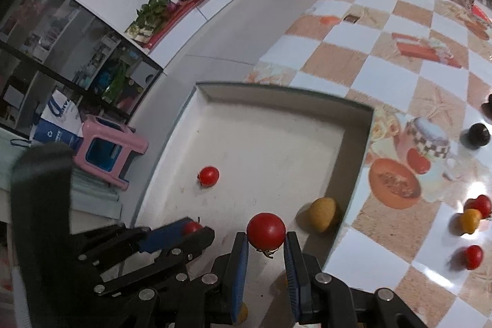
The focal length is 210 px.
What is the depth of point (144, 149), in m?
1.17
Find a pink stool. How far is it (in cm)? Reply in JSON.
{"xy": [104, 154], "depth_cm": 108.2}
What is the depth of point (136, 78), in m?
1.18
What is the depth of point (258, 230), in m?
0.11
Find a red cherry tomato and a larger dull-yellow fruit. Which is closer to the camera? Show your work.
Red cherry tomato: pixel (208, 176), depth ≈ 20.4 cm
Larger dull-yellow fruit: pixel (323, 212), depth ≈ 14.8 cm
Comparison: 14.8 < 20.4
Closer to the camera: larger dull-yellow fruit
